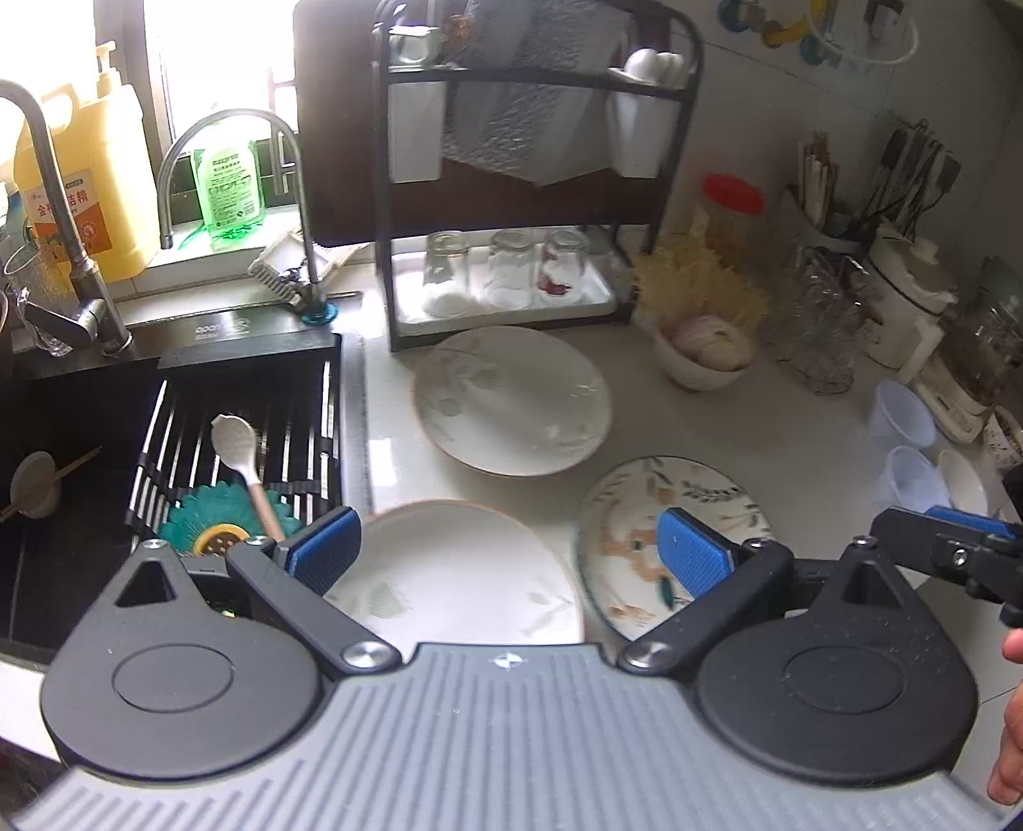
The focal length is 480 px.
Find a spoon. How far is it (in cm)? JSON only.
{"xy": [232, 434], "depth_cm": 45.3}
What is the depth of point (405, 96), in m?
0.312
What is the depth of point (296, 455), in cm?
49.1
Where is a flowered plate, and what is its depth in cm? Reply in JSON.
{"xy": [442, 573], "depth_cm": 34.4}
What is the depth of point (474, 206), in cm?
48.4
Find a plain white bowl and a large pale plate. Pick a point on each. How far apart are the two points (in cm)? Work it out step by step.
Plain white bowl: at (687, 373), depth ≈ 46.8 cm
Large pale plate: at (513, 402), depth ≈ 46.8 cm
Gap across the image ≈ 18.1 cm
Depth gap = 46.8 − 46.8 = 0.0 cm
Distance = √(gap across the image² + depth gap²) = √(18.1² + 0.0²) = 18.1 cm
